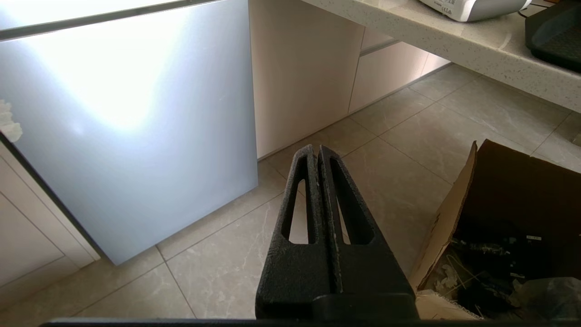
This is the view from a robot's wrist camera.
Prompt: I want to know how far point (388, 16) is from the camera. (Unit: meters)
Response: 0.547m

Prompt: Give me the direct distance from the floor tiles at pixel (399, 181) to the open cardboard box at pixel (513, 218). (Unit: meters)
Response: 0.444m

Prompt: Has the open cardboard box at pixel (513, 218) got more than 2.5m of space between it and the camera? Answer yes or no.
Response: No

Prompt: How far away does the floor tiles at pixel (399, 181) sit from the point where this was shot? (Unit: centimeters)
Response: 135.8cm

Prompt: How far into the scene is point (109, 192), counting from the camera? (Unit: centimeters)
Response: 83.9cm

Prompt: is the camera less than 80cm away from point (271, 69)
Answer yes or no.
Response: No

